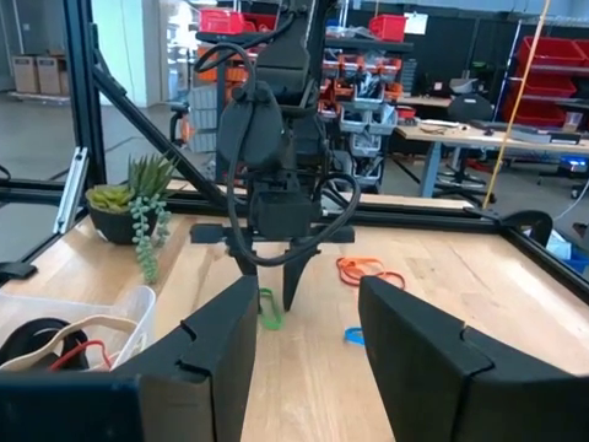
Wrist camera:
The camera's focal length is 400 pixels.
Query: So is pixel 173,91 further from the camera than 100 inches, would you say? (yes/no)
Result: Yes.
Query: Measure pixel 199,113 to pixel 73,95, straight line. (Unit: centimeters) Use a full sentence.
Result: The distance of pixel 199,113 from pixel 73,95 is about 205.0 centimeters.
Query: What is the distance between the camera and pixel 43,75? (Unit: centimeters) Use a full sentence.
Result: The camera is separated from pixel 43,75 by 486.5 centimeters.
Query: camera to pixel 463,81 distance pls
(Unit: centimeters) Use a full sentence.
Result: In camera coordinates, pixel 463,81 has a depth of 358.7 centimeters.
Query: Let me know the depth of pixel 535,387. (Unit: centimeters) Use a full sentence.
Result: Measured from the camera, pixel 535,387 is 4.7 centimeters away.
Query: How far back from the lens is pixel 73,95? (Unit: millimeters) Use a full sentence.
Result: From the viewpoint of this photo, pixel 73,95 is 590 millimeters away.
